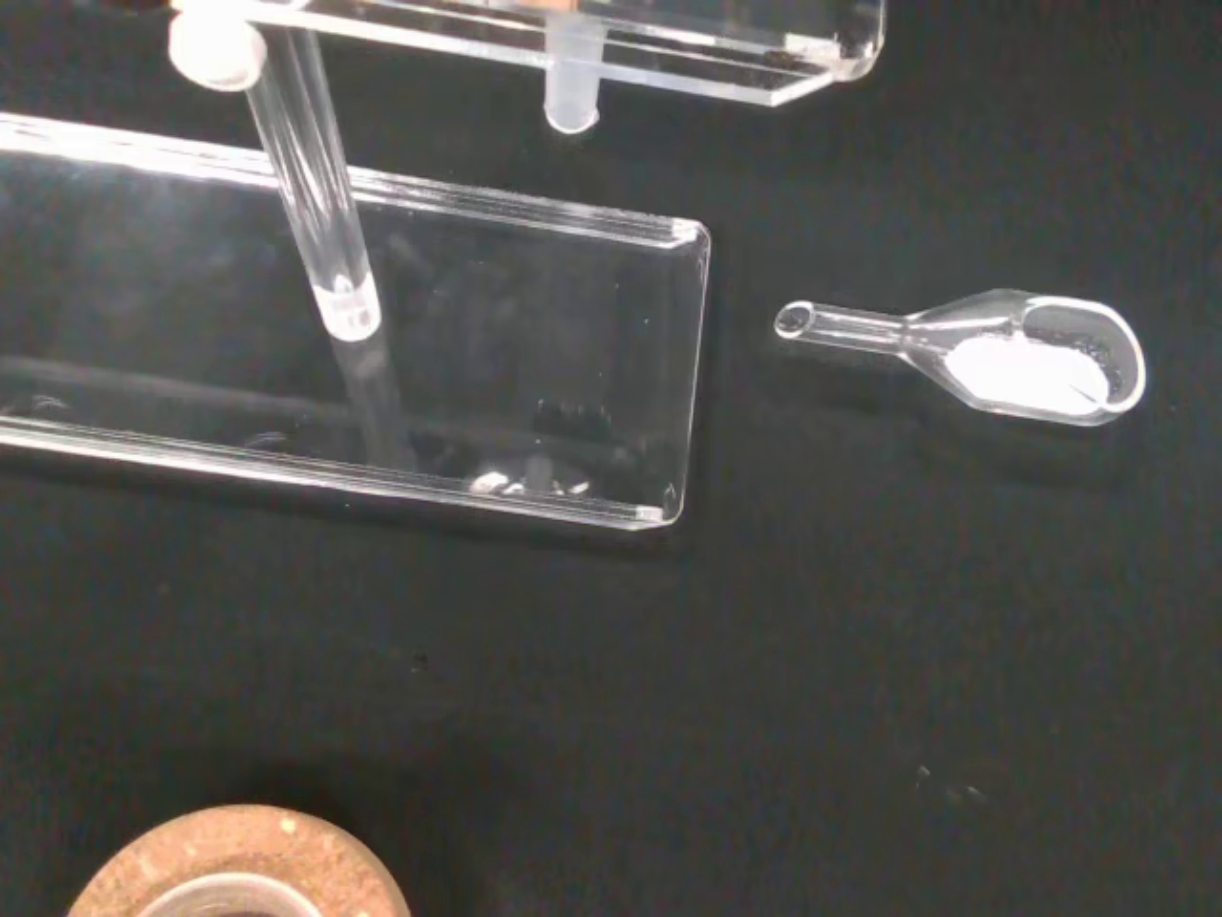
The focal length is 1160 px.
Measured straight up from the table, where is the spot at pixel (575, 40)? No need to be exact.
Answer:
About 0.18 m.
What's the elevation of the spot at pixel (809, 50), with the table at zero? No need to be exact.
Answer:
About 0.18 m.
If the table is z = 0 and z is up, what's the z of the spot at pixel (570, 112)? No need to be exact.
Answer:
About 0.12 m.
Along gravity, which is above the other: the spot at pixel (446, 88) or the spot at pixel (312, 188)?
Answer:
The spot at pixel (312, 188).
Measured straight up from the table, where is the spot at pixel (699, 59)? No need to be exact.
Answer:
About 0.18 m.
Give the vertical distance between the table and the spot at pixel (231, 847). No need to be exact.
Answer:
About 0.02 m.
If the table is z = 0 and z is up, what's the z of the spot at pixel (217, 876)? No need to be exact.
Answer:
About 0.02 m.
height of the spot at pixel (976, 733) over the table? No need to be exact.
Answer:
About 0.00 m.
